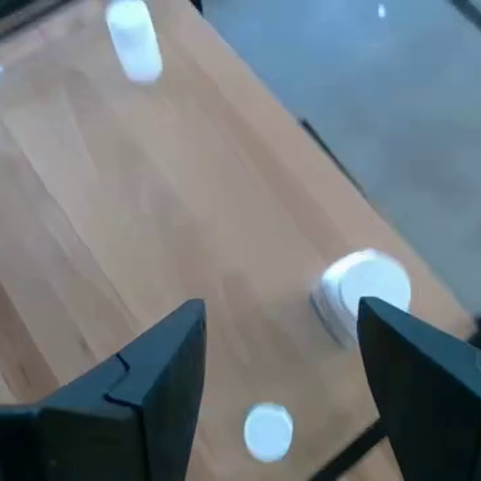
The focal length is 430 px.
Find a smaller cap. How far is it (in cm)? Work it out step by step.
Position in the image: (267, 421)
Opposite edges: (243, 432), (291, 432)
Size in the image = 291 - 243 = 48 px
Physical size ≈ 2.6 cm
Distance = focal length * physical size / size in the image = 430 * 2.6 / 48 = 23.3 cm
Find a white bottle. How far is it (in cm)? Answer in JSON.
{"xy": [127, 32], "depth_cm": 32.3}
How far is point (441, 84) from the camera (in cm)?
153.9
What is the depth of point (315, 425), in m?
0.29
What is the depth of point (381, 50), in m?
1.58
